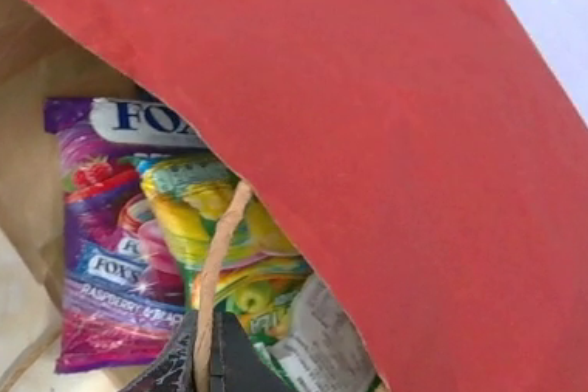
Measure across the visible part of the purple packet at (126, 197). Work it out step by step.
Actual span ≈ 13.8 cm
Edge pixels: (122, 101), (134, 362)
Apparent span = √((134 − 122)² + (362 − 101)²) = 261 px
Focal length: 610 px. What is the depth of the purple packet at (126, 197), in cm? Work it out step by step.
Depth = focal length × actual span / apparent span = 610 × 13.8 / 261 = 32.3 cm
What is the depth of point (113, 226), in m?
0.31
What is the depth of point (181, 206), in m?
0.28
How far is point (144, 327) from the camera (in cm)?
30.6
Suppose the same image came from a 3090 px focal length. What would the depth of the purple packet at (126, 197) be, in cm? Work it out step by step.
Depth = focal length × actual span / apparent span = 3090 × 13.8 / 261 = 163.4 cm
